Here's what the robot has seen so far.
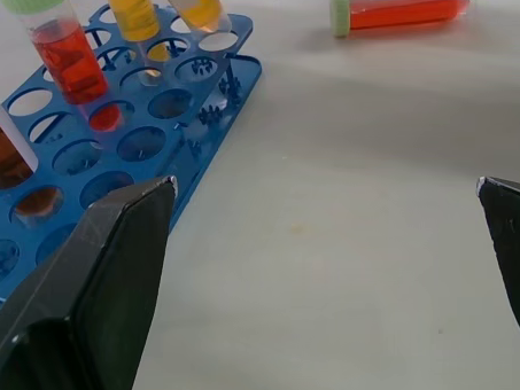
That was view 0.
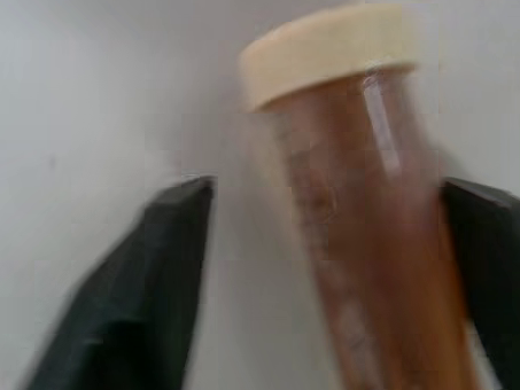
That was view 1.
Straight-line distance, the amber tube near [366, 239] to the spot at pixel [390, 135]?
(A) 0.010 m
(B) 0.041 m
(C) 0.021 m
(C)
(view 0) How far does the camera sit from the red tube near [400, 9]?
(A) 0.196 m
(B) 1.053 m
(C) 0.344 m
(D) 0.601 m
(C)
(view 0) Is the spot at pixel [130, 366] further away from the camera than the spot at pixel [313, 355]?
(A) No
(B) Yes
(A)
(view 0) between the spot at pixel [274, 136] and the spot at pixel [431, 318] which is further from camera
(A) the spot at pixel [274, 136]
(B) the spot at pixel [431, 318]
(A)
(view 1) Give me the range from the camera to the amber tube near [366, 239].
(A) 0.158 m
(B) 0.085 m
(B)
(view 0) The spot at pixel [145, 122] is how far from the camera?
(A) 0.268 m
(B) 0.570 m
(A)
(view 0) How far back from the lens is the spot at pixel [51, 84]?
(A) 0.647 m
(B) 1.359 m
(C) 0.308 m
(C)
